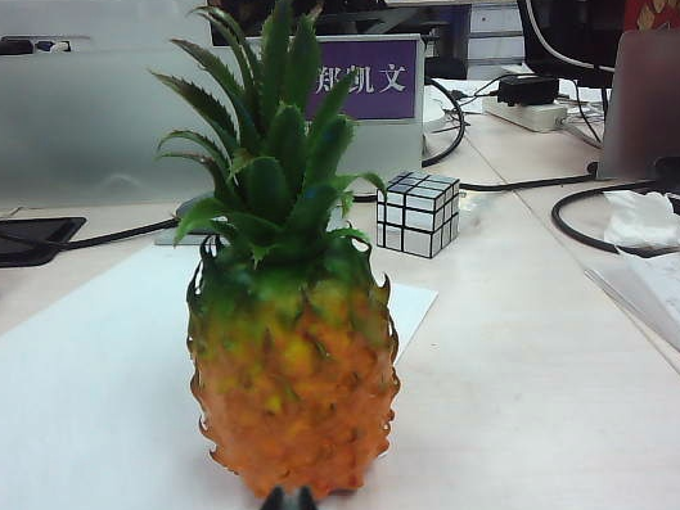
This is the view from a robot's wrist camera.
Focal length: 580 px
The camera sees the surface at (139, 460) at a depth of 315 mm.
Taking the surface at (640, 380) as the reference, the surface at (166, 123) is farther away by 275 mm.
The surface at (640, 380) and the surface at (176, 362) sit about 295 mm from each other.
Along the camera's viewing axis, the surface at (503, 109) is 933 mm out.
